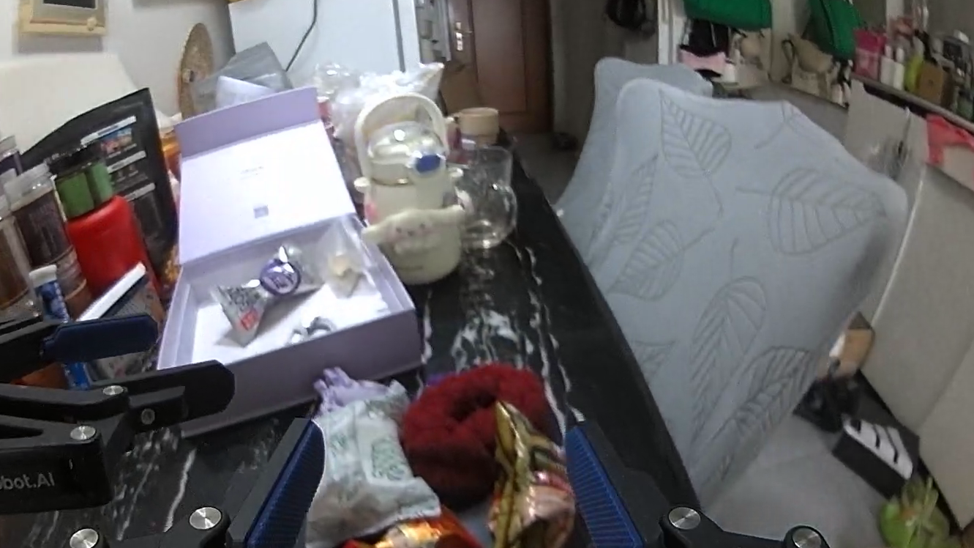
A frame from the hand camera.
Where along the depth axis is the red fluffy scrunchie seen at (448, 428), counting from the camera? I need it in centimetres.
The depth is 26.5 centimetres.
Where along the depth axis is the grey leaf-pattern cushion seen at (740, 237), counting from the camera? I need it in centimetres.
The depth is 38.0 centimetres.
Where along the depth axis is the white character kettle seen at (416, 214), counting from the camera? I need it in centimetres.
The depth is 41.7 centimetres.
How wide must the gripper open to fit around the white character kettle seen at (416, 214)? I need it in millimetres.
Probably around 92 millimetres.
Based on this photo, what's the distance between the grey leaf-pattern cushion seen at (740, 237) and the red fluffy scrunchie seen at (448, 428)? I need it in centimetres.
Around 34.8 centimetres, point to point.
